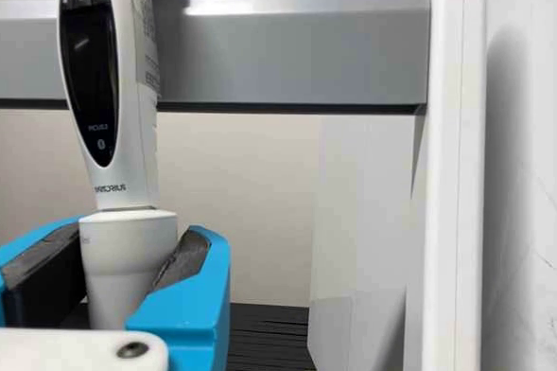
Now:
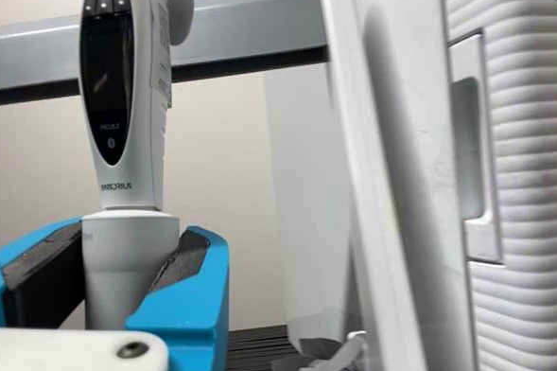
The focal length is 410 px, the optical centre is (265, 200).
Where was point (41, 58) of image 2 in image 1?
[12, 59]
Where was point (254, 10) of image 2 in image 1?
[322, 30]
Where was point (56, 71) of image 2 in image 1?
[31, 82]
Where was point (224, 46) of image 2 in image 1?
[268, 80]
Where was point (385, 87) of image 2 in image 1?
[501, 164]
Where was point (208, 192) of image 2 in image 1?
[245, 152]
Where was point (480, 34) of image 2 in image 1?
out of view
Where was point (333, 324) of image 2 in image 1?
out of view
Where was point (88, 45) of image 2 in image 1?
on the gripper
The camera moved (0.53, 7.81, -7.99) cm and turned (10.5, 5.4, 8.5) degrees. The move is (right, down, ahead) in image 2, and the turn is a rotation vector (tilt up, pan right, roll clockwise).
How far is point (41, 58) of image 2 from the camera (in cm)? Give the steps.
In image 1: (12, 59)
Lens distortion: small
With the camera's turn undone = (12, 59) rotated by (-10.5, -5.4, -8.5) degrees = (-47, 174)
Shift in y = 174 - 58 = 116 px
Pixels from centre = 174 - 200 = -26 px
Depth = (focal length × move down - pixels from centre × move ahead) / shift = (410 × 7.81 - (-26) × (-7.99)) / 116 = (3202.1 - 207.74) / 116 = 2994.36 / 116 = 25.8 cm
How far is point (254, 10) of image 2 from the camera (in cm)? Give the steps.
In image 1: (322, 30)
Lens distortion: small
With the camera's turn undone = (322, 30) rotated by (-10.5, -5.4, -8.5) degrees = (262, 110)
Shift in y = 110 - 10 = 100 px
Pixels from centre = 110 - 200 = -90 px
Depth = (focal length × move down - pixels from centre × move ahead) / shift = (410 × 7.81 - (-90) × (-7.99)) / 100 = (3202.1 - 719.1) / 100 = 2483 / 100 = 24.8 cm
